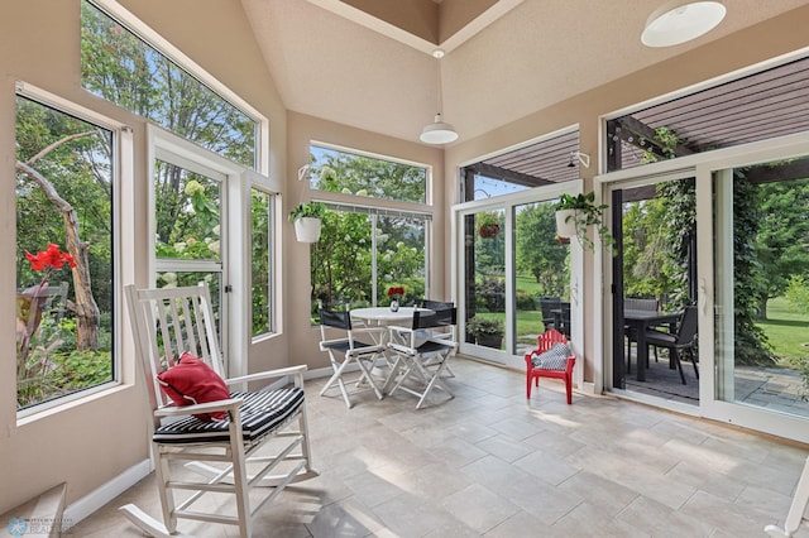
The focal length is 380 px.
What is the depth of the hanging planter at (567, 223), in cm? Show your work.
Opposite edges: (566, 209), (566, 238)
Physical span ≈ 28.5 cm
Span in pixels = 238 - 209 = 29 px
Depth = focal length · physical span / span in pixels = 380 · 28.5 / 29 = 373.4 cm
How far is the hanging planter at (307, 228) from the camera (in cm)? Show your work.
Opposite edges: (294, 227), (321, 227)
Physical span ≈ 28.6 cm
Span in pixels = 321 - 294 = 27 px
Depth = focal length · physical span / span in pixels = 380 · 28.6 / 27 = 402.5 cm
